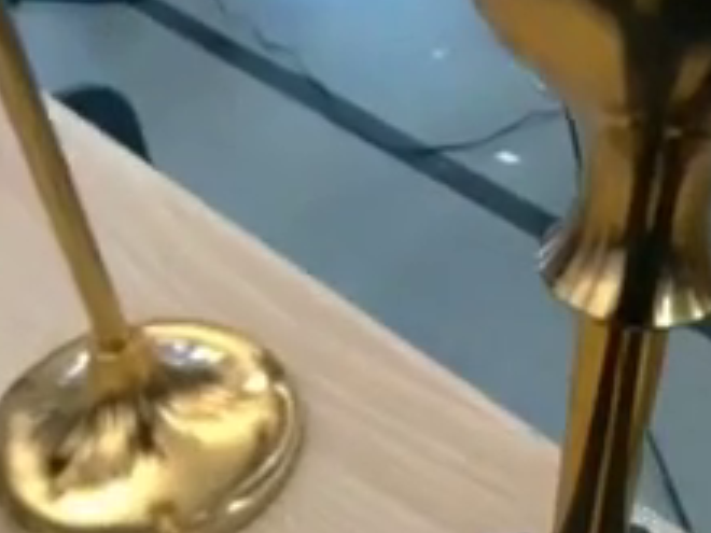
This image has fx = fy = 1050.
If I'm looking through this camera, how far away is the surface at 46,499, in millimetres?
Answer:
209
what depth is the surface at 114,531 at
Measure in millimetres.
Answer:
203
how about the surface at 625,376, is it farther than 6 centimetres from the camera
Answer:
yes
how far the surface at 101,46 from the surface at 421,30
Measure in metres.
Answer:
0.711
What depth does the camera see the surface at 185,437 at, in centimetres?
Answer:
21.3
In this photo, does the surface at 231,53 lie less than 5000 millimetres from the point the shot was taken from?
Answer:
yes
